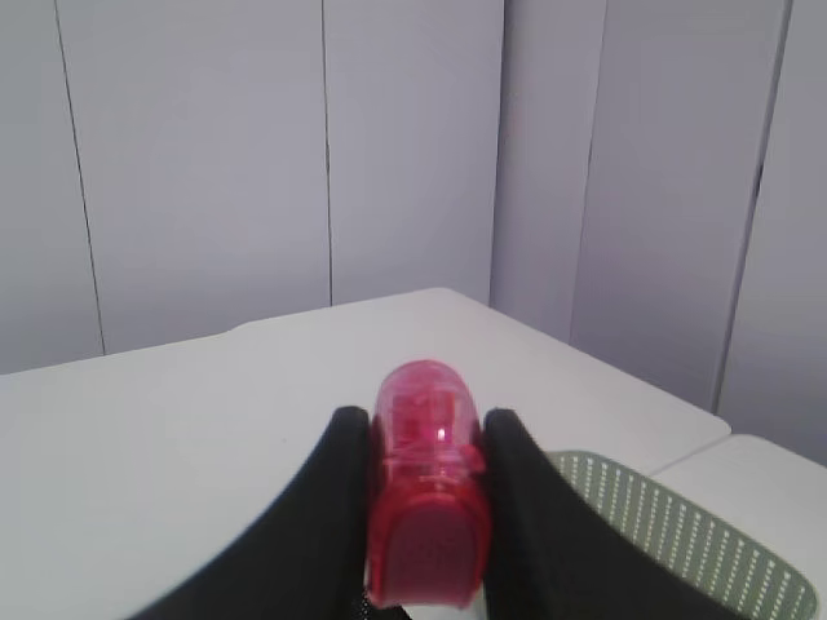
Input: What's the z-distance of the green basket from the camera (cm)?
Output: Depth: 44.6 cm.
